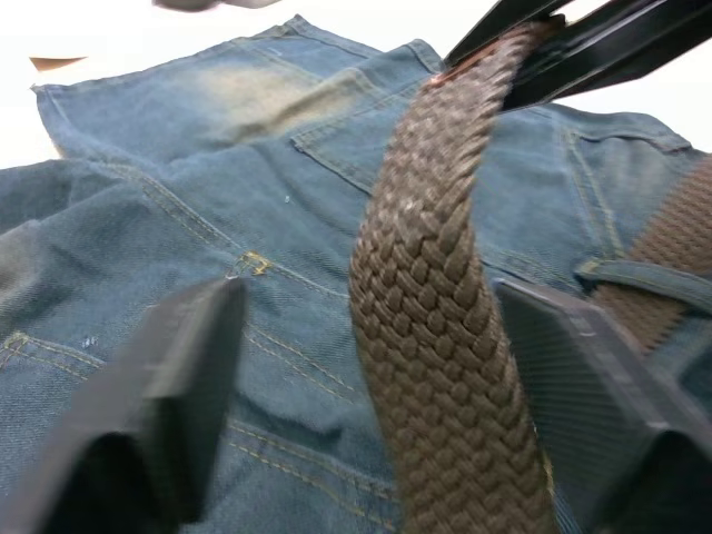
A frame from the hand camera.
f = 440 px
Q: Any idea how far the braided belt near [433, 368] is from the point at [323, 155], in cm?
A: 25.9 cm.
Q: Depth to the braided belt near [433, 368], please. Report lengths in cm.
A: 7.9 cm.
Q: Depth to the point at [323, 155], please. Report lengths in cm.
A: 31.7 cm.
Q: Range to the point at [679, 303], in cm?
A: 18.5 cm.
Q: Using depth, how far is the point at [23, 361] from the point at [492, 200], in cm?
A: 26.2 cm.
